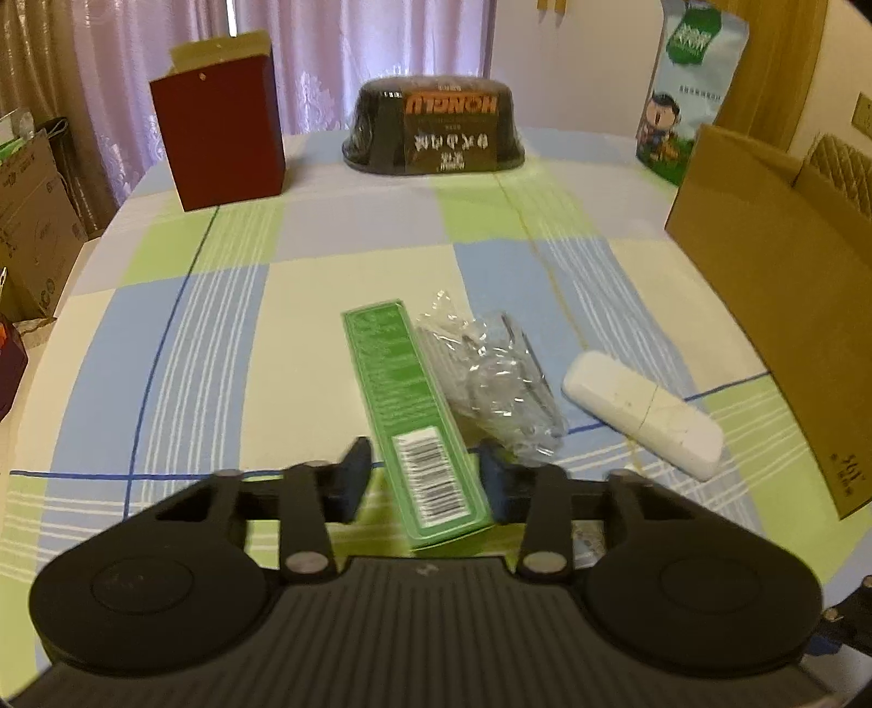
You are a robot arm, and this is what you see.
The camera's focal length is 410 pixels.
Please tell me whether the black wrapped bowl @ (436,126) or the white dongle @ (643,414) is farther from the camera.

The black wrapped bowl.

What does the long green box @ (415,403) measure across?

~3.2 cm.

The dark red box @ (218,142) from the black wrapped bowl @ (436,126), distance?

~21.1 cm.

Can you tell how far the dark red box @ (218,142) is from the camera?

~29.8 cm.

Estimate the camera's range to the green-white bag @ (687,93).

~35.3 cm.

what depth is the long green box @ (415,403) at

~15.9 cm.

